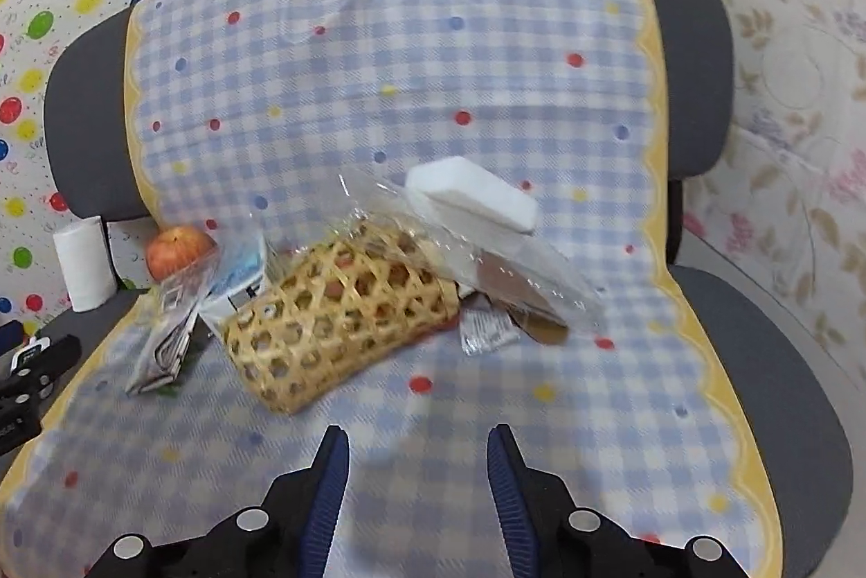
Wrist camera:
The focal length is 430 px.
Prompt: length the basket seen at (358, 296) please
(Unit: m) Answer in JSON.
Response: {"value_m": 0.127}

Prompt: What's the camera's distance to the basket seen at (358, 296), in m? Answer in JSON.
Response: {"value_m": 0.241}

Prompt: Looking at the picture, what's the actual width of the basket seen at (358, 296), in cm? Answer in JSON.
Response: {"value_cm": 8.0}

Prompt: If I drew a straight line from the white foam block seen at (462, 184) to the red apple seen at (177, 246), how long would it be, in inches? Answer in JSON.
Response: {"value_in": 12.2}

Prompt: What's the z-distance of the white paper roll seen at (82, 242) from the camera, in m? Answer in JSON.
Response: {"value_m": 0.379}

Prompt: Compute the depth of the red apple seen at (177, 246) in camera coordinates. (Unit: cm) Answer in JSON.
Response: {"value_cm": 40.6}

